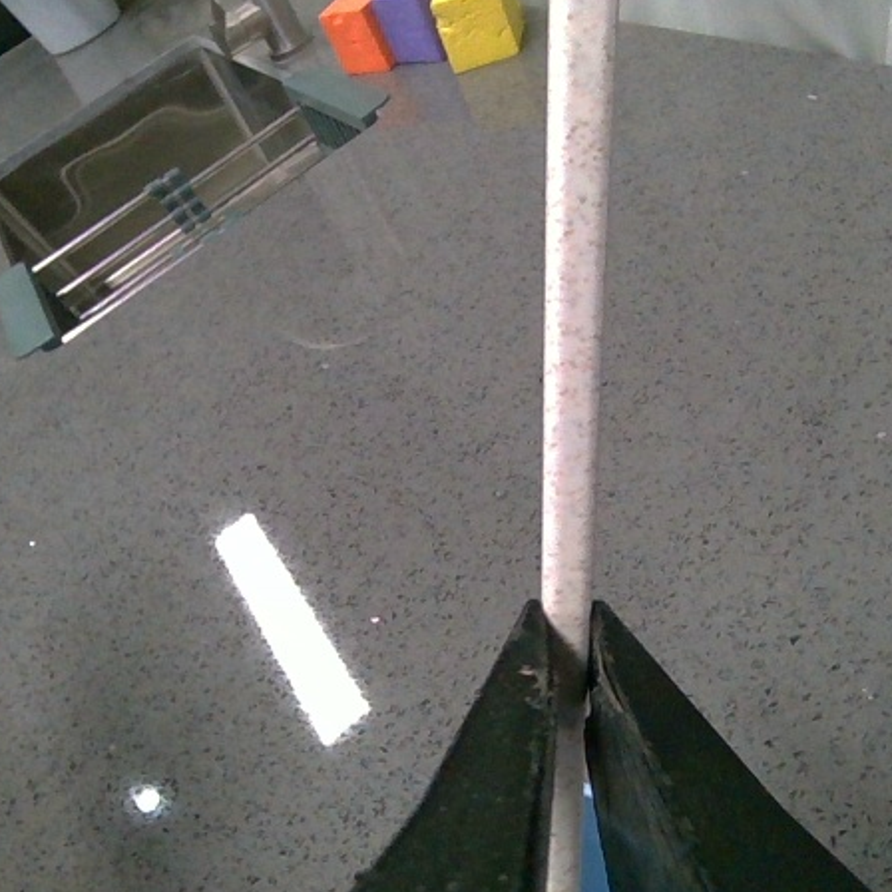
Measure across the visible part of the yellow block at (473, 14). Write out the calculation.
True size ≈ 6.9 cm
Endpoints: (439, 26), (519, 0)
Size in pixels = sqrt((519 - 439)^2 + (26 - 0)^2) = 84 px
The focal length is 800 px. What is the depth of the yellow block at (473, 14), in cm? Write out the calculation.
Distance from the camera = focal length * true size / size in pixels = 800 * 6.9 / 84 = 65.7 cm
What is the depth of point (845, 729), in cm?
25.1
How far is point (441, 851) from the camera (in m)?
0.061
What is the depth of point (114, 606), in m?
0.407
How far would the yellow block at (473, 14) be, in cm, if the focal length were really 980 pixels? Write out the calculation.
Distance from the camera = focal length * true size / size in pixels = 980 * 6.9 / 84 = 80.5 cm
